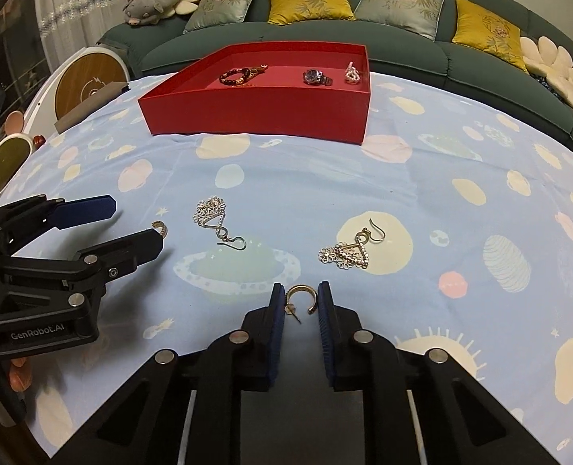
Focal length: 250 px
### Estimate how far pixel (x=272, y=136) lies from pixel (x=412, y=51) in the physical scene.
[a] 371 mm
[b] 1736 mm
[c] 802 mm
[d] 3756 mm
[c] 802 mm

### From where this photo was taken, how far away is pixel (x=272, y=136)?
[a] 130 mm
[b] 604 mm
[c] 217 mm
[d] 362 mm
[c] 217 mm

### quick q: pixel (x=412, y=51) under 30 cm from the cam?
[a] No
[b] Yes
[a] No

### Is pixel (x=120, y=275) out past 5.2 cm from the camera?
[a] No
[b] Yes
[b] Yes

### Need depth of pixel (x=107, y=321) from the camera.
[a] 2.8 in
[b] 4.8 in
[b] 4.8 in

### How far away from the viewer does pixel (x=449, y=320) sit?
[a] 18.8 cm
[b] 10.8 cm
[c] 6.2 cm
[b] 10.8 cm

